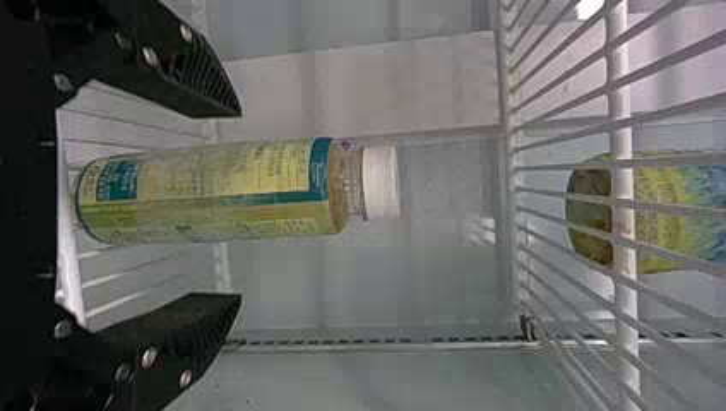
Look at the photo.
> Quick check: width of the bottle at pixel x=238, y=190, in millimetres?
52 mm
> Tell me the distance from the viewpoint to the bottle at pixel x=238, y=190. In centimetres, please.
19.1 cm
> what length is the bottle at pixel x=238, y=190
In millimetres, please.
179 mm
